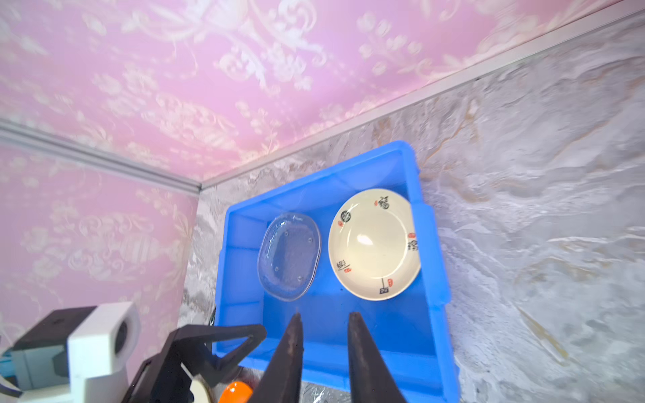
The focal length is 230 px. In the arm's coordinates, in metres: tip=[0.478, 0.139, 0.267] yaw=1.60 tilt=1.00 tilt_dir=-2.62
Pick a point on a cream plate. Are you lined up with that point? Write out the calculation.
Cream plate: at (373, 237)
Going straight down, the gripper lands at: (439, 301)
Error right in the image ≈ -0.079 m
Error up in the image ≈ 0.083 m
Image right, in the arm's axes = (cos(yaw), sin(yaw)) = (cos(1.60), sin(1.60)) = (-0.029, 1.000)
Image up, in the arm's axes = (-sin(yaw), cos(yaw)) = (-1.000, -0.029)
Move = error right × image right + error up × image up = -0.079 × (-0.029, 1.000) + 0.083 × (-1.000, -0.029) = (-0.081, -0.081) m
Target = tip + move = (0.478, 0.139) + (-0.081, -0.081) = (0.397, 0.058) m
Length of the move = √((-0.081)² + (-0.081)²) = 0.115 m
Lined up (within 0.02 m)? 0.115 ≥ 0.02, so no
